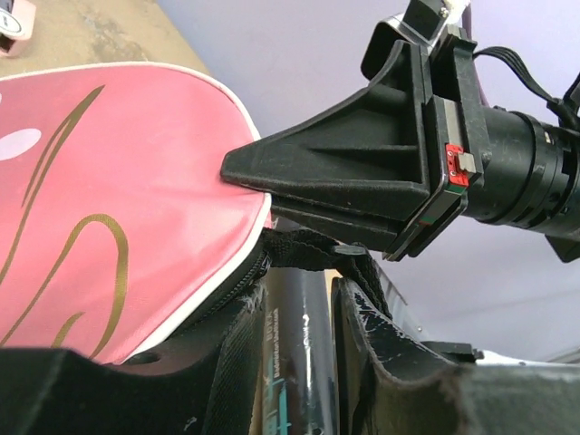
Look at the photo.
(1) Could you estimate how far the surface at (x=11, y=181) is from the camera? (Unit: cm) Leave out the unit.
Solution: 18.3
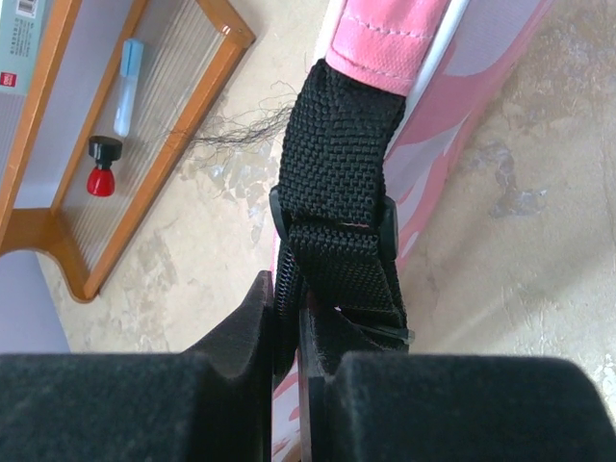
(2) Could you estimate how far the surface at (x=277, y=155) is from the camera? (Unit: cm) Leave out the unit.
Solution: 40.8
